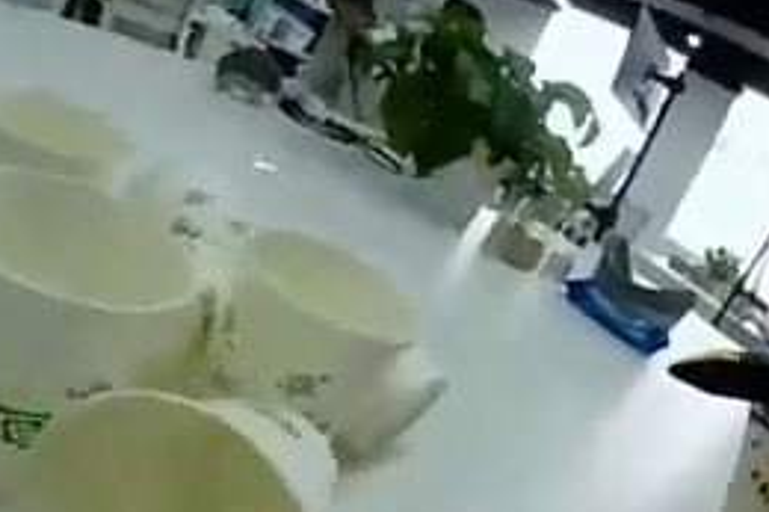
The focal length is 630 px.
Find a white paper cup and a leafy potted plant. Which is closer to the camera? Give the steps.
White paper cup: pixel (312, 332), depth ≈ 18.6 cm
Leafy potted plant: pixel (462, 110), depth ≈ 85.7 cm
Comparison: 18.6 < 85.7
Answer: white paper cup
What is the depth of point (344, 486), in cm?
25.9
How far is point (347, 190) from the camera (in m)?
0.796
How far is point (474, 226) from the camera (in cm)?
101.3
